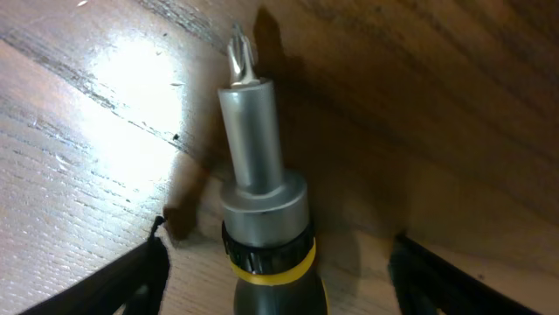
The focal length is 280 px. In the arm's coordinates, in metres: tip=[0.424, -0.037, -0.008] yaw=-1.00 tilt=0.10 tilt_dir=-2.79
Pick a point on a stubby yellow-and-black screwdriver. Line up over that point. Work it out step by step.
Stubby yellow-and-black screwdriver: pixel (268, 233)
Where the gripper would land: (276, 249)
Gap right in the image ~ -0.001 m
Gap up in the image ~ 0.029 m
Image right, in the arm's axes = (cos(yaw), sin(yaw)) = (cos(-1.00), sin(-1.00)) = (0.540, -0.841)
Image up, in the arm's axes = (-sin(yaw), cos(yaw)) = (0.841, 0.540)
Move = gap right * image right + gap up * image up = -0.001 * (0.540, -0.841) + 0.029 * (0.841, 0.540) = (0.024, 0.017) m
New position = tip + move = (0.424, -0.037) + (0.024, 0.017) = (0.448, -0.020) m
Distance to move = sqrt(0.024**2 + 0.017**2) = 0.029 m
Lined up before the move (within 0.02 m)? 0.029 >= 0.02, so no
